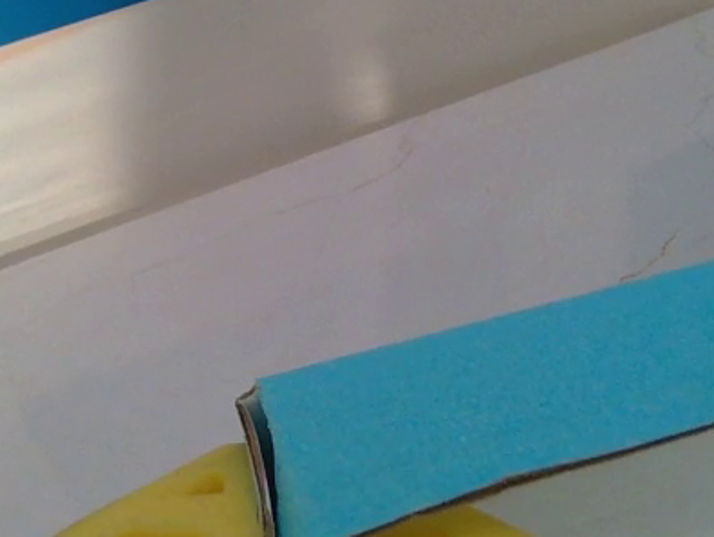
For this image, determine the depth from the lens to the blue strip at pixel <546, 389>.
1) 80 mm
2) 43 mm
1) 80 mm
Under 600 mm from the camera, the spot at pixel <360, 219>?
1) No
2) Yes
2) Yes
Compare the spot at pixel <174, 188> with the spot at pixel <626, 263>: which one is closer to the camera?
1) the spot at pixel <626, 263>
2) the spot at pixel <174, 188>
1) the spot at pixel <626, 263>
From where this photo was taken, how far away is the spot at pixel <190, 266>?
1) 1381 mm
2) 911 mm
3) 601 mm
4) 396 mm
4) 396 mm
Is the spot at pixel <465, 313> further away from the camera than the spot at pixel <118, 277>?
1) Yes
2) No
2) No
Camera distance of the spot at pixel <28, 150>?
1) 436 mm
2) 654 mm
1) 436 mm
